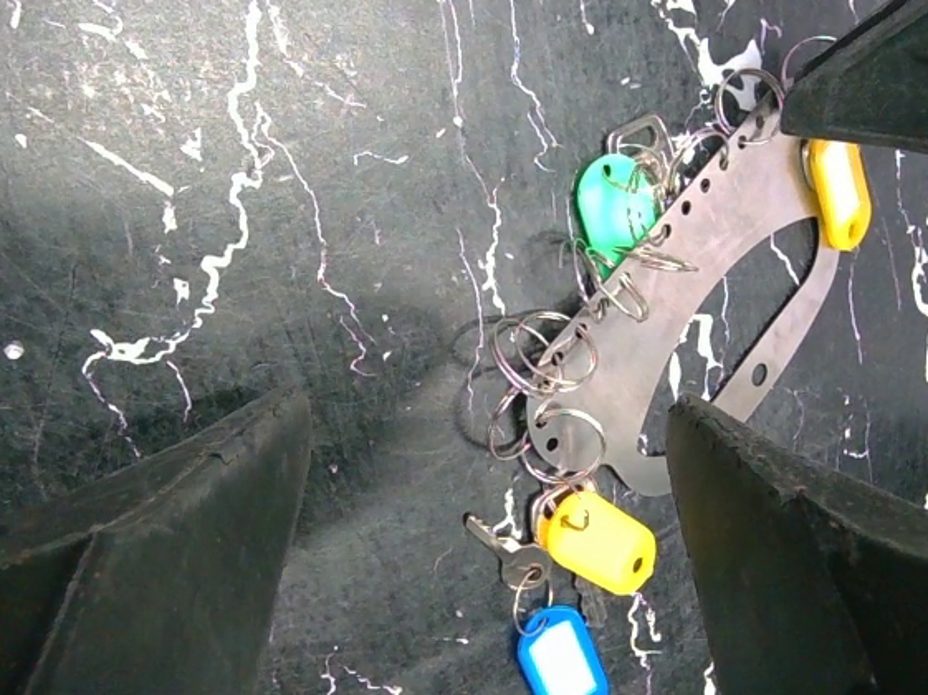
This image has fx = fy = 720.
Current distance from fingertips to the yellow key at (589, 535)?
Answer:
roughly 78 mm
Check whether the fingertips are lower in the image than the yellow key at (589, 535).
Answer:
no
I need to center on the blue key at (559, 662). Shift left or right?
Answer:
right
